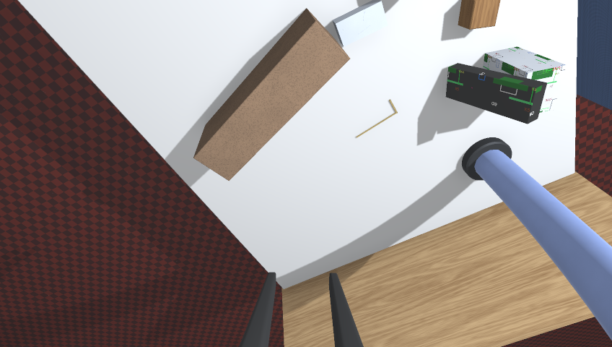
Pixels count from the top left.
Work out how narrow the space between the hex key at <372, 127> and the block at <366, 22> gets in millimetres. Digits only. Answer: 124
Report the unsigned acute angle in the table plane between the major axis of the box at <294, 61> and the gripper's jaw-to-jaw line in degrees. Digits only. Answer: 46
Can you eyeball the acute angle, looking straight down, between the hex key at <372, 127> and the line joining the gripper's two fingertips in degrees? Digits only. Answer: 35
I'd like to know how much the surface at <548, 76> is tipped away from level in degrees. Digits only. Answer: 0
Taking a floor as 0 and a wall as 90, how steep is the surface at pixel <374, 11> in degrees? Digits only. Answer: 0
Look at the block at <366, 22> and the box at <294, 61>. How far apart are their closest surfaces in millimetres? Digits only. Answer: 5
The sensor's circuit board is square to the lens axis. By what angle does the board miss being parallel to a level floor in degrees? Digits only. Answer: 35
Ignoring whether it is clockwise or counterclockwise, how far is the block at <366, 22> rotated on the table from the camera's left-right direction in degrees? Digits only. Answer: 24
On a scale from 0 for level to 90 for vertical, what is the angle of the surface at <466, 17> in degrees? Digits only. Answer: 90
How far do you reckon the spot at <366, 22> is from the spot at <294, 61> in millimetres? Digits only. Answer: 138
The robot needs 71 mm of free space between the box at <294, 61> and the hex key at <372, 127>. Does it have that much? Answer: yes
